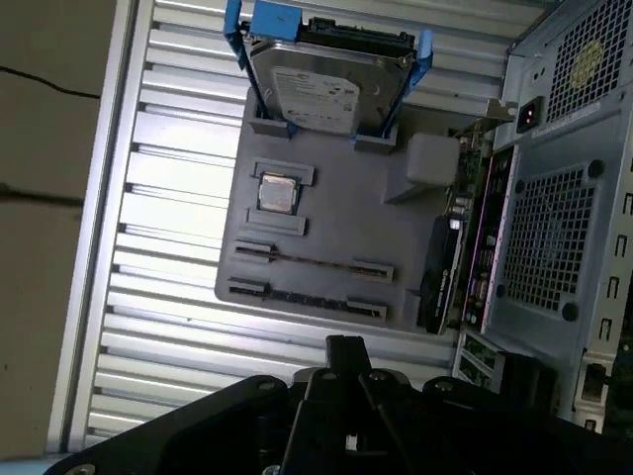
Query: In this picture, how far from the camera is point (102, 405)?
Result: That's 14.8 in.
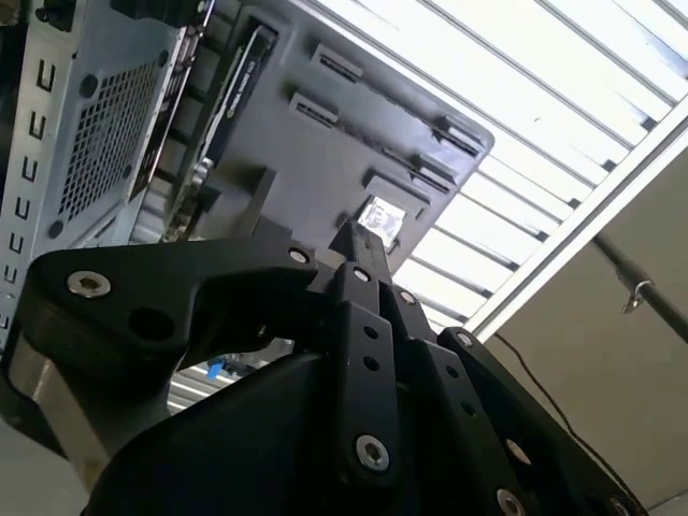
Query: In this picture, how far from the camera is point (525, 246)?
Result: That's 15.8 in.
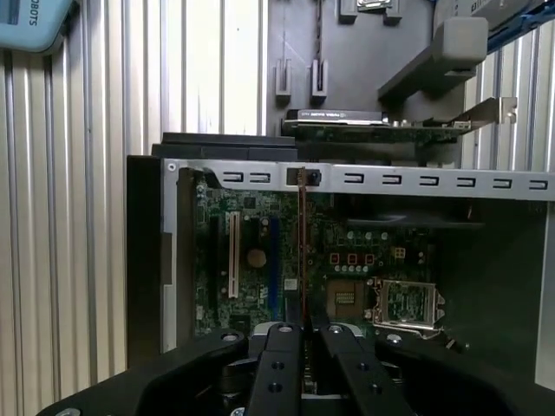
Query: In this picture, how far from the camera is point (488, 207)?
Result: That's 10.8 in.
